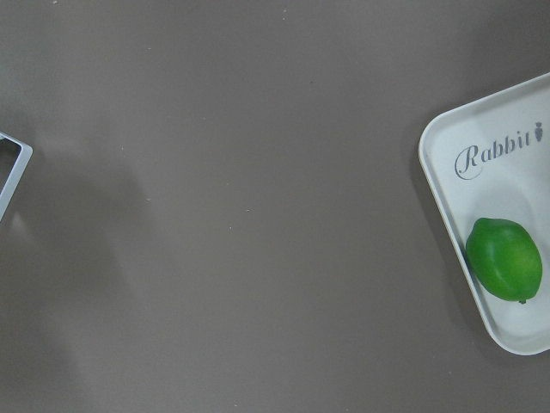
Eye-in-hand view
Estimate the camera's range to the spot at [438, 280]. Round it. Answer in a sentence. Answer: The estimated depth of the spot at [438, 280] from the camera is 35 centimeters.
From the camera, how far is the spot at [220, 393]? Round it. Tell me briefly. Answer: The spot at [220, 393] is at a depth of 36 centimeters.
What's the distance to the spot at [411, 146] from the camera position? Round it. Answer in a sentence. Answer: The picture puts the spot at [411, 146] at a depth of 36 centimeters.
